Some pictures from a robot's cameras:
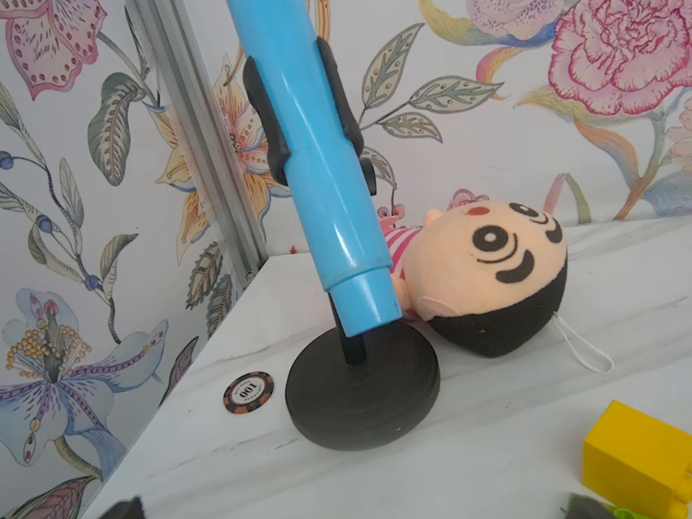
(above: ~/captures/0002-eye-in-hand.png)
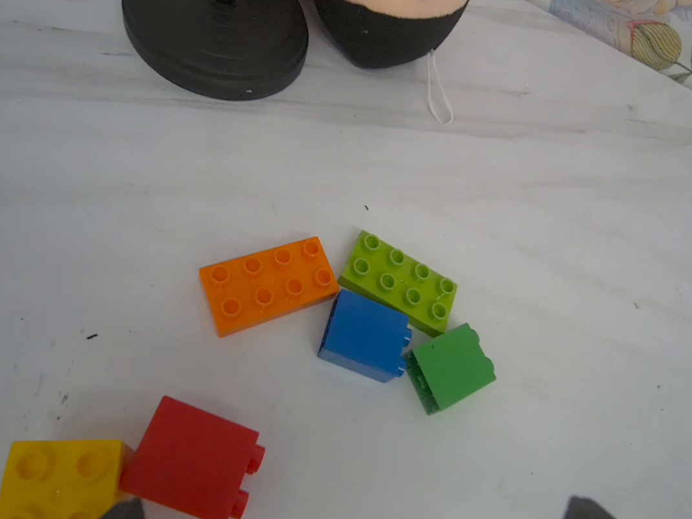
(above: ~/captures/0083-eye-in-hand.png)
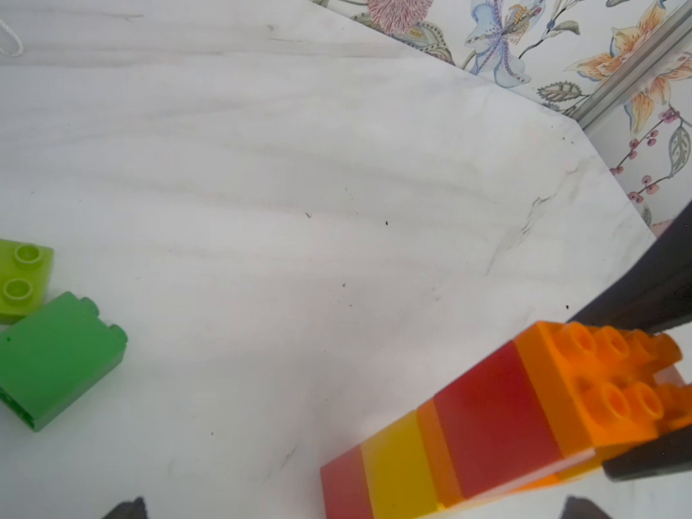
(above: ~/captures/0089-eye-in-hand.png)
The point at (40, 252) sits 0.181 metres from the camera.
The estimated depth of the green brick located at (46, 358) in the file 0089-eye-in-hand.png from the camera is 0.161 metres.
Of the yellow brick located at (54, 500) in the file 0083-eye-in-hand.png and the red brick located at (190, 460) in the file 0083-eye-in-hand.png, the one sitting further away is the red brick.
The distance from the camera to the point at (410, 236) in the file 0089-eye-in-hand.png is 0.339 metres.
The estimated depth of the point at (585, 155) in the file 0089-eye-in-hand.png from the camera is 0.693 metres.
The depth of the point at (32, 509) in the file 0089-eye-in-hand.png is 0.147 metres.
